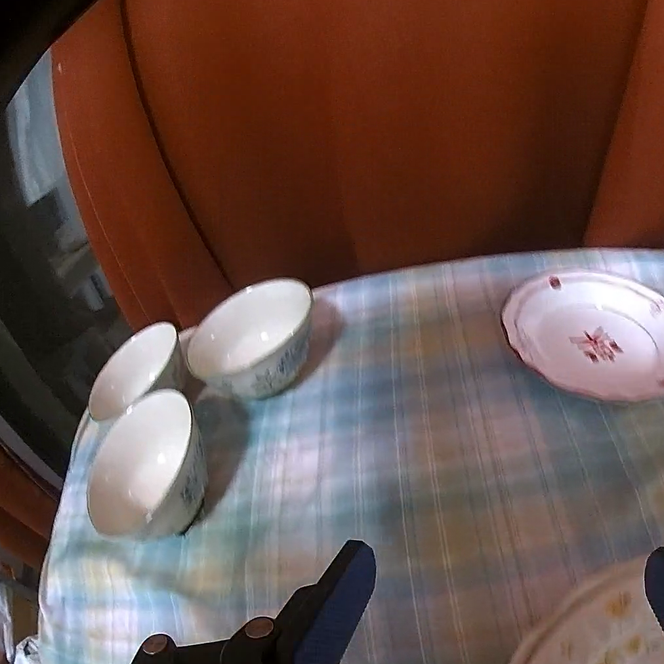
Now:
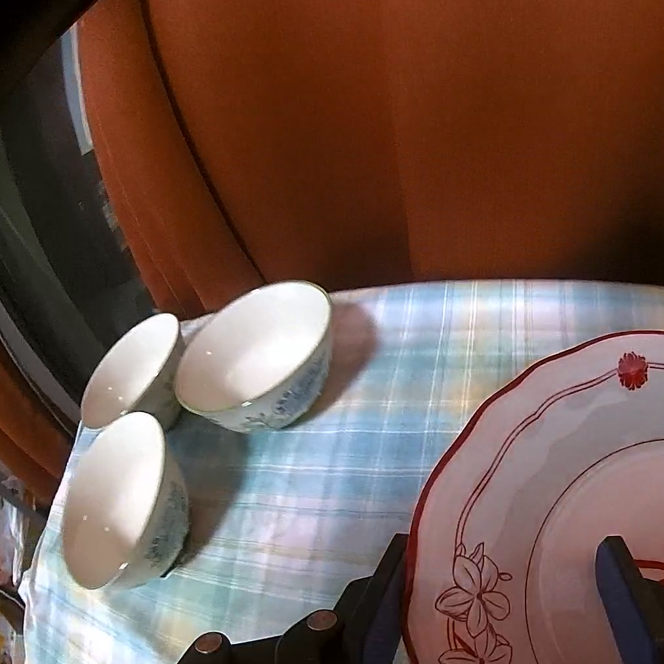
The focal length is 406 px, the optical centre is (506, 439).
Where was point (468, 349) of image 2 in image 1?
[415, 317]
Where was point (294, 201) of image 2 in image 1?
[261, 219]
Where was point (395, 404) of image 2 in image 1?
[366, 362]
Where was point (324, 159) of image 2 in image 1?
[286, 183]
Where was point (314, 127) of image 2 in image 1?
[277, 158]
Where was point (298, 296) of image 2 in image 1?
[278, 290]
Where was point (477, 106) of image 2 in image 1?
[402, 131]
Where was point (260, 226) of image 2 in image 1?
[232, 244]
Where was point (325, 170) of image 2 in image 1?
[286, 192]
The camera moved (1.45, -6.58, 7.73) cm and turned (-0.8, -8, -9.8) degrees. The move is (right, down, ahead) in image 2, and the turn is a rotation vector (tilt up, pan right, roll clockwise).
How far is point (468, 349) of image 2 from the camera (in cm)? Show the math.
Same point in image 1: (415, 317)
Lens distortion: too large to triangulate
Estimated depth ≈ 30.7 cm
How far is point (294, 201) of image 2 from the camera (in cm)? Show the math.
Same point in image 1: (261, 219)
Lens distortion: too large to triangulate
Estimated depth ≈ 26.2 cm
